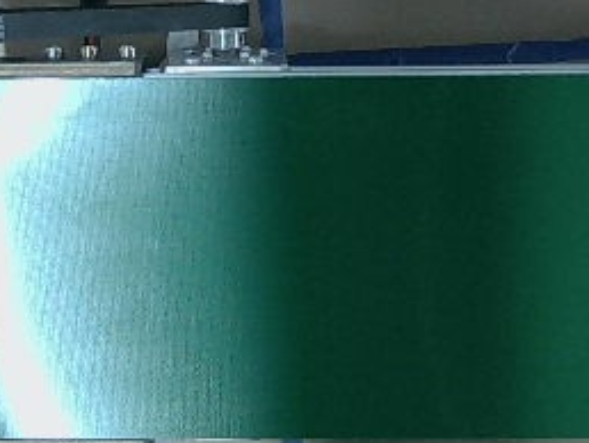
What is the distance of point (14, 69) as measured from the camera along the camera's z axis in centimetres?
39.5

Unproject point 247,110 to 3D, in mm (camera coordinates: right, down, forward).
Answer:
(-18, -42, 403)

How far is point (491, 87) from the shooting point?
1.327 ft

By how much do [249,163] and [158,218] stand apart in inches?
1.65

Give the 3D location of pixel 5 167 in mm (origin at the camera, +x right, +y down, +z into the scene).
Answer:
(-112, -21, 405)

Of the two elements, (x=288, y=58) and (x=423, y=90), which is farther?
(x=288, y=58)

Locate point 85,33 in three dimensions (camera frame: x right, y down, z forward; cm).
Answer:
(-8.2, -7.4, 40.5)

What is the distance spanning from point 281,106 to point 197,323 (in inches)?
3.69

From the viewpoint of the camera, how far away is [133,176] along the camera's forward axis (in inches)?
16.08

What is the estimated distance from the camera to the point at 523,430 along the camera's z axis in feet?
1.449

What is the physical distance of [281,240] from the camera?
1.370 feet

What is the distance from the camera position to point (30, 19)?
1.306ft

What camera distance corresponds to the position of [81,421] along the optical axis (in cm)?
43.4

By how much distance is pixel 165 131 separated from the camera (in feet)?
1.326

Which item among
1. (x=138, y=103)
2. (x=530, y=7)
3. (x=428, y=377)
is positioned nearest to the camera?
(x=138, y=103)

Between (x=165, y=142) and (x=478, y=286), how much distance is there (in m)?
0.135

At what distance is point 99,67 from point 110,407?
0.139 m

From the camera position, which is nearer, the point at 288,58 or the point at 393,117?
the point at 393,117

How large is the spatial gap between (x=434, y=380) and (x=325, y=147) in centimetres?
10.5

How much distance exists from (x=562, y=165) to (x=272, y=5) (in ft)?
0.466

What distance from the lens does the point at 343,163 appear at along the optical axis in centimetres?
41.0

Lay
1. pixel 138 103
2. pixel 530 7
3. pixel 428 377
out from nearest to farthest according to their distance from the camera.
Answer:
1. pixel 138 103
2. pixel 428 377
3. pixel 530 7

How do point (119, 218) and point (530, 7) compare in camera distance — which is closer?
point (119, 218)
